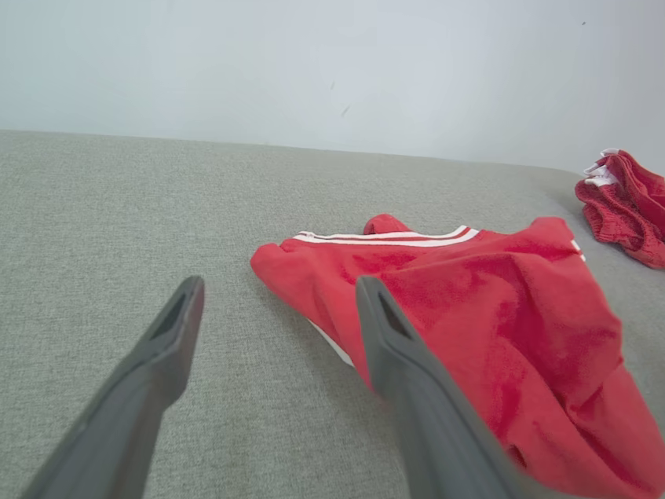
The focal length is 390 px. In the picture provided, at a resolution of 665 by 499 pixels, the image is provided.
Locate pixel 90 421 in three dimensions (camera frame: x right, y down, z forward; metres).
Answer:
(-0.041, 0.029, 0.059)

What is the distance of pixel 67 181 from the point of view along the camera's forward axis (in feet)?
0.86

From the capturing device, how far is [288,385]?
192 millimetres

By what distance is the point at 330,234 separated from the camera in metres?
0.29

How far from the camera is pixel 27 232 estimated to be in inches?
8.39

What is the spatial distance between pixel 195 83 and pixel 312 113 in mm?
177

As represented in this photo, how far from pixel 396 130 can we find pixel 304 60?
0.20 m

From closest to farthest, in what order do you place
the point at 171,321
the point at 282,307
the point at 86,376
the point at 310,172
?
the point at 171,321 < the point at 86,376 < the point at 282,307 < the point at 310,172

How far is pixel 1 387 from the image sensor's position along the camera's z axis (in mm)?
146

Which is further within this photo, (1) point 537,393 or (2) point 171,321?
(1) point 537,393

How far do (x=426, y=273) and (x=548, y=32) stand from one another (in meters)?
0.64

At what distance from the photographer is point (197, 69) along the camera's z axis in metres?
0.48

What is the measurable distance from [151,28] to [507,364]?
19.86 inches

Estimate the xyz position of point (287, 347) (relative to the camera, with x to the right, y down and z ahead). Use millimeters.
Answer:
(-25, 54, 208)

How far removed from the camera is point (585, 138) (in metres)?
0.84

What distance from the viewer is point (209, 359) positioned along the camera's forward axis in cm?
18.8

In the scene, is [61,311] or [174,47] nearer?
[61,311]

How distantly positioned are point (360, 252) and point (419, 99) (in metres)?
0.48

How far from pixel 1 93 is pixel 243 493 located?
0.54 metres

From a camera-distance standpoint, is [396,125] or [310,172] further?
[396,125]

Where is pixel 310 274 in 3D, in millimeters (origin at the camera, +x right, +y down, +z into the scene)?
(-12, 13, 202)

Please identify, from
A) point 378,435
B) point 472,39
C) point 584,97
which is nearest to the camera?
point 378,435

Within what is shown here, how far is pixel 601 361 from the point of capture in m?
0.17
